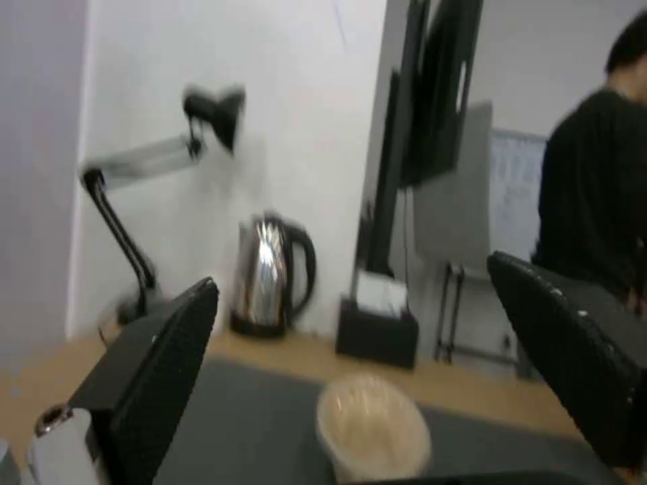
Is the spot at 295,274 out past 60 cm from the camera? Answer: Yes.
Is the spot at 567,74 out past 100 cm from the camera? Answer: Yes.
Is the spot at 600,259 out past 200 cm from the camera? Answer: No.
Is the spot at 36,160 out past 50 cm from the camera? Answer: Yes.
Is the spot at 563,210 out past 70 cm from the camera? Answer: Yes.
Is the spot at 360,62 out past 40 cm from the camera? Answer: Yes.
